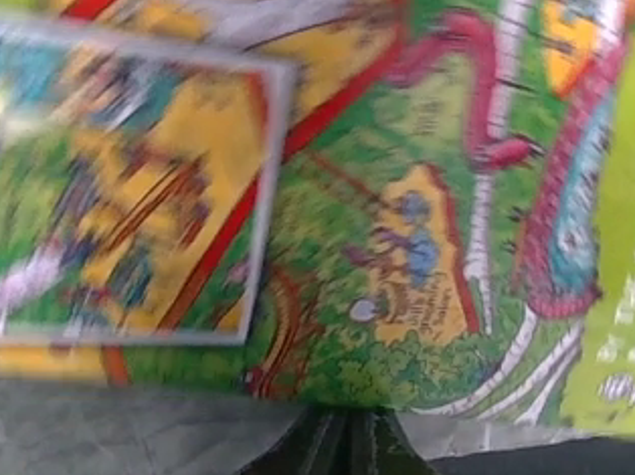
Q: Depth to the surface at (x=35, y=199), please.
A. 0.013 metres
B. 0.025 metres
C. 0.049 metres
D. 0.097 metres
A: D. 0.097 metres
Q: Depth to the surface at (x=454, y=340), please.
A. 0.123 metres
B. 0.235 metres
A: A. 0.123 metres
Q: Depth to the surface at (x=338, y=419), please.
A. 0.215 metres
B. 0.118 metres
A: B. 0.118 metres
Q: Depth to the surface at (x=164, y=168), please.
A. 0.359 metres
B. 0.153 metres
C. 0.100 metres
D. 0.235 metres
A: C. 0.100 metres
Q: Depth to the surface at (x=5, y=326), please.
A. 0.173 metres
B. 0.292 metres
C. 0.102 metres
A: C. 0.102 metres
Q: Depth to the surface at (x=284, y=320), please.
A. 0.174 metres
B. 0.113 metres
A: B. 0.113 metres
